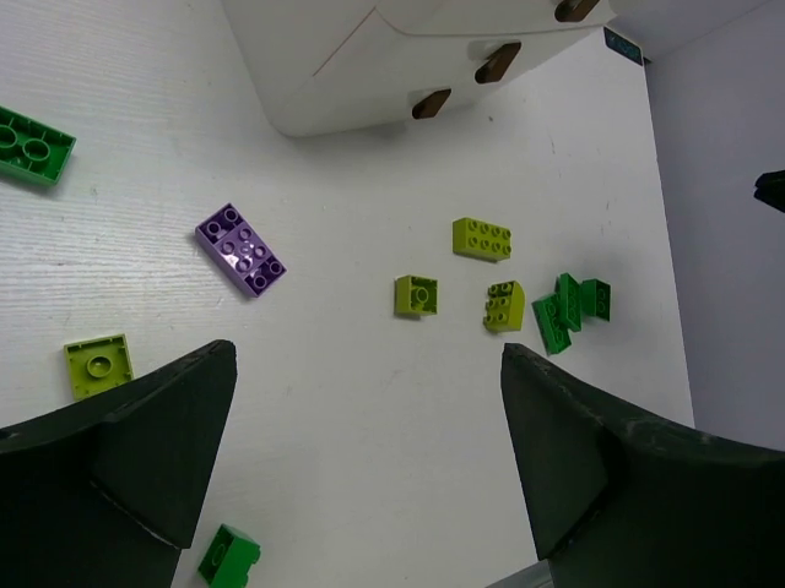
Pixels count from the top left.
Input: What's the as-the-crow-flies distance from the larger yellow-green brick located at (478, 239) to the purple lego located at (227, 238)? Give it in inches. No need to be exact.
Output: 10 in.
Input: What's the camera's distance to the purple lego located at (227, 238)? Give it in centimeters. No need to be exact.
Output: 34 cm.
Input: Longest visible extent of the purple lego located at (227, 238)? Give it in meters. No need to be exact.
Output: 0.06 m.
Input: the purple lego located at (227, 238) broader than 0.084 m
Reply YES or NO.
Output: NO.
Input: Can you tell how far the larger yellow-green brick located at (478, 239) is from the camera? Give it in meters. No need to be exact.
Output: 0.48 m.
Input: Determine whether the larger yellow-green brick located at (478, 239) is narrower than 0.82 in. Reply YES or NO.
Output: NO.
